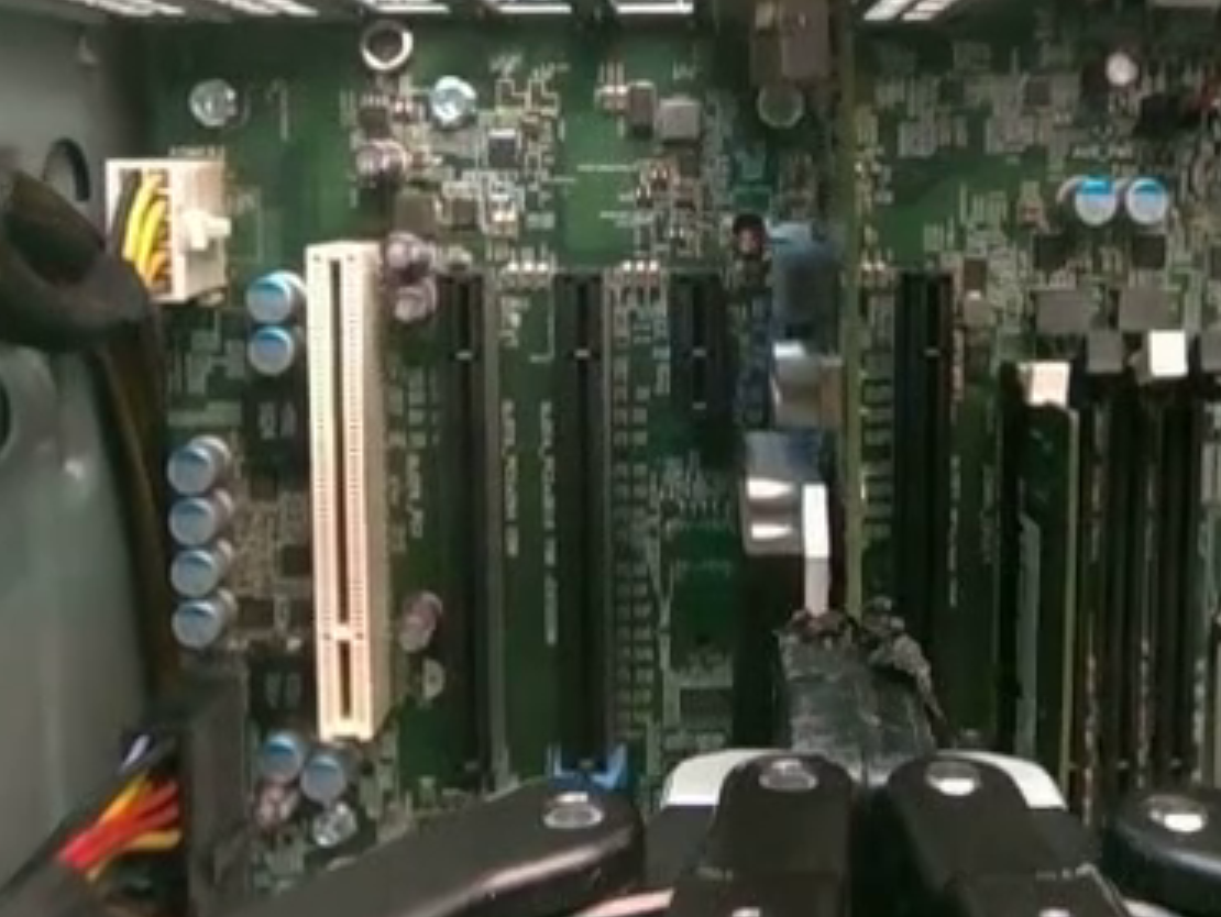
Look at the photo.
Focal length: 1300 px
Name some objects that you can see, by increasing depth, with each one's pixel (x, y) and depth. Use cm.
1. white PCI slot: [344, 305]; 22.7 cm
2. blue cylindrical capacitor: [272, 351]; 23.2 cm
3. blue cylindrical capacitor: [275, 298]; 23.2 cm
4. blue cylindrical capacitor: [202, 519]; 23.3 cm
5. blue cylindrical capacitor: [196, 572]; 23.3 cm
6. blue cylindrical capacitor: [199, 625]; 23.3 cm
7. blue cylindrical capacitor: [202, 463]; 23.3 cm
8. blue cylindrical capacitor: [282, 757]; 23.6 cm
9. blue cylindrical capacitor: [1146, 202]; 23.8 cm
10. blue cylindrical capacitor: [325, 773]; 23.8 cm

